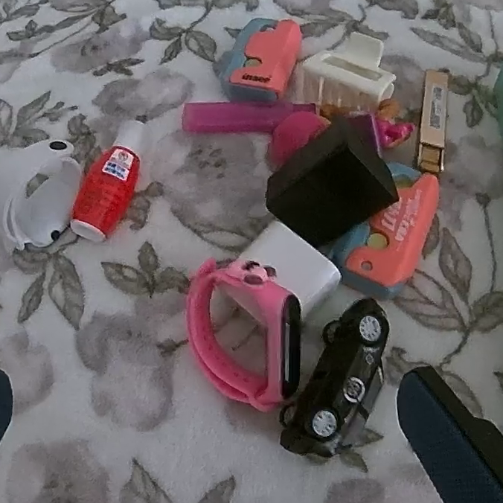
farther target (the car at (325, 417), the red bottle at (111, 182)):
red bottle
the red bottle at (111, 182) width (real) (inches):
1.1
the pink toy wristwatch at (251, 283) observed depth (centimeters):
18.3
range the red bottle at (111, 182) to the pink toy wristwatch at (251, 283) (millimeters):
107
